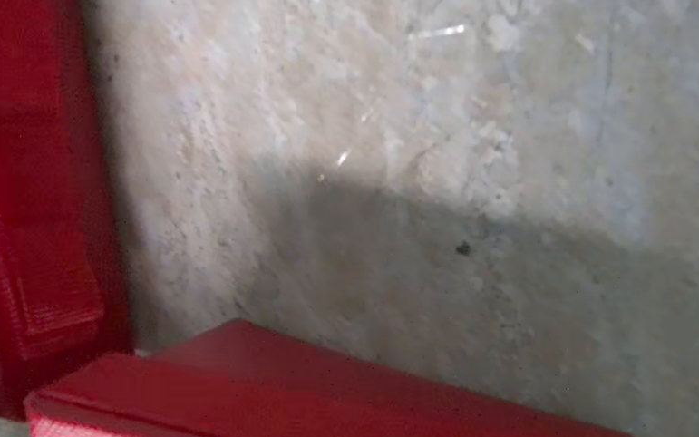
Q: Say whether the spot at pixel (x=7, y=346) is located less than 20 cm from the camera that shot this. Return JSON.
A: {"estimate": true}
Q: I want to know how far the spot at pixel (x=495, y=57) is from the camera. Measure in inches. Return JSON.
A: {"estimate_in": 4}
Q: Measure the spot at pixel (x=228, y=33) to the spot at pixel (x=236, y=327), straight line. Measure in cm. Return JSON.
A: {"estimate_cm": 5}
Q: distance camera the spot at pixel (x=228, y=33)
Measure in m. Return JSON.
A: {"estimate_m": 0.13}
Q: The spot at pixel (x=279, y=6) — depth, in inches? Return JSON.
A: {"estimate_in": 5}
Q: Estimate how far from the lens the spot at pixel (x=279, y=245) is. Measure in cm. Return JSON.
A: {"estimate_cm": 12}
